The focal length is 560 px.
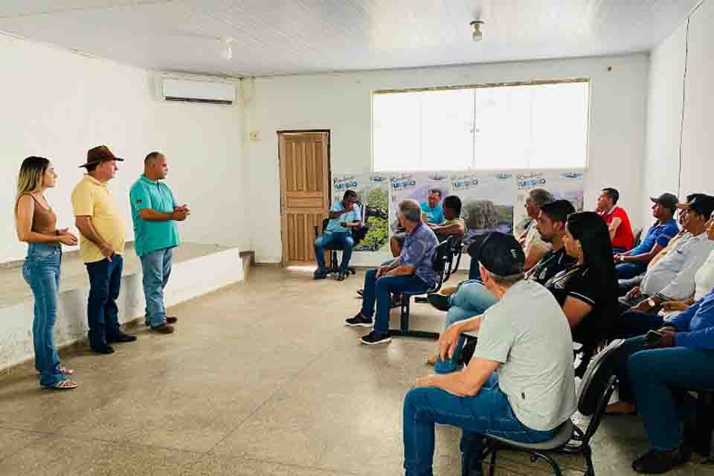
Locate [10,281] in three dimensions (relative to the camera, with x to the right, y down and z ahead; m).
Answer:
(-3.11, 0.39, 4.99)

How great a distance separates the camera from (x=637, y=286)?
4.13 meters

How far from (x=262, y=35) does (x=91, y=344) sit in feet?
11.7

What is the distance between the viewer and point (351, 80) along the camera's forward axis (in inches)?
320

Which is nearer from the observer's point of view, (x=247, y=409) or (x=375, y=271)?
(x=247, y=409)

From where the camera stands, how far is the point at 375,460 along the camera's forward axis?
8.86ft

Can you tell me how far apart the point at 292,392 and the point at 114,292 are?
1940 mm

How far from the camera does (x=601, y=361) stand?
2.11 m

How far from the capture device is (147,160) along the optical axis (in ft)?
15.8

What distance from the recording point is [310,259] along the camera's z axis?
8.67 meters

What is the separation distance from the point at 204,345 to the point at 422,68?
510cm

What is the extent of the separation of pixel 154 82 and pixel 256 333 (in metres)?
4.54

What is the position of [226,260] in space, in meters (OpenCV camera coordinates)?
(-1.63, 0.28, 6.93)

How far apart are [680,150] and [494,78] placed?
9.25ft

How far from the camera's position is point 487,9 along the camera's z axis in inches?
197

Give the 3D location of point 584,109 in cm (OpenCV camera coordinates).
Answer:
(306, -172, 746)

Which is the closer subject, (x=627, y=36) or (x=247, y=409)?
(x=247, y=409)

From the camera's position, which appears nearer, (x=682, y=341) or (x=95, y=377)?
(x=682, y=341)

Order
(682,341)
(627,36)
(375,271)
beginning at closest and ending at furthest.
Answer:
(682,341)
(375,271)
(627,36)

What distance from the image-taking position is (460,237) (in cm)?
554

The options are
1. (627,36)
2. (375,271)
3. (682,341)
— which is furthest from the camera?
(627,36)

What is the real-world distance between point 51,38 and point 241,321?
365cm

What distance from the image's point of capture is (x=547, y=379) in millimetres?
1968
